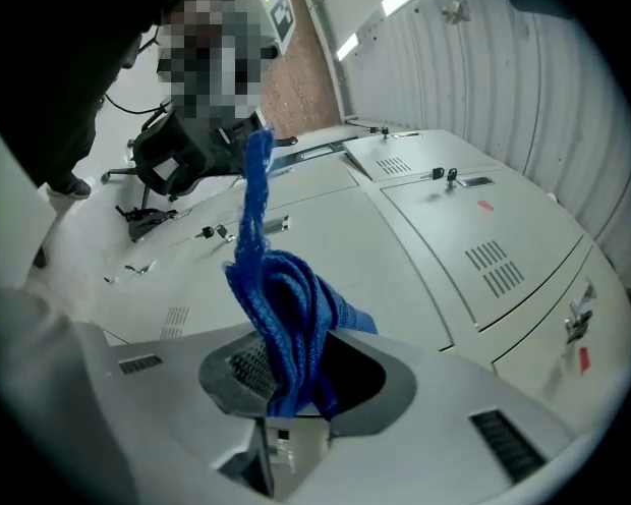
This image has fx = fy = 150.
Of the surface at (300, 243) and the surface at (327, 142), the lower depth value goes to the surface at (300, 243).
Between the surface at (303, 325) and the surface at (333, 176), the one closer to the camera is the surface at (303, 325).
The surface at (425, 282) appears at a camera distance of fourteen centimetres.
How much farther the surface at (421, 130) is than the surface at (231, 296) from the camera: twenty centimetres.
